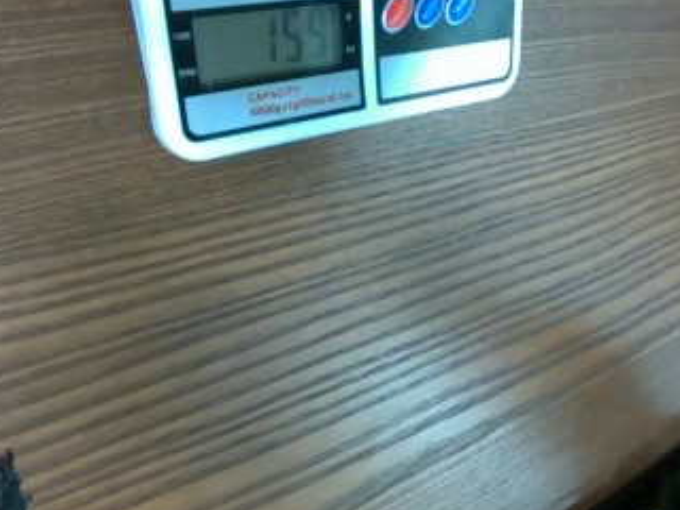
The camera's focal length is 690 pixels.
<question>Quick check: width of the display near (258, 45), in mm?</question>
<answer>20 mm.</answer>
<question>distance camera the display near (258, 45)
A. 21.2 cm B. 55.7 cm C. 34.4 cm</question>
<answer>A.</answer>
